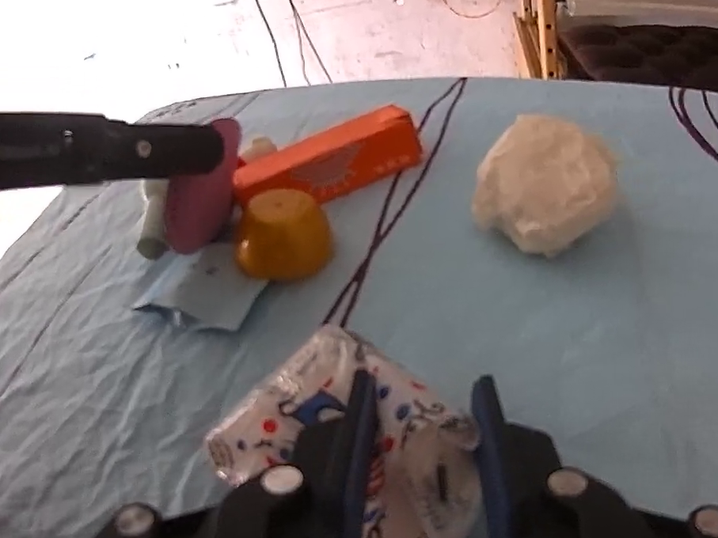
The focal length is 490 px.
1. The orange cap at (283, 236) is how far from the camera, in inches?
7.2 in
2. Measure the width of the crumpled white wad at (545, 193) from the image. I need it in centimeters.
5.1 cm
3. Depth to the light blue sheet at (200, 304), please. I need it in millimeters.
181 mm
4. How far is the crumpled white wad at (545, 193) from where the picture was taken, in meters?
0.167 m
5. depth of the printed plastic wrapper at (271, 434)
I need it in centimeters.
11.7 cm
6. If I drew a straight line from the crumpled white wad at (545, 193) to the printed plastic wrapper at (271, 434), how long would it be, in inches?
4.7 in
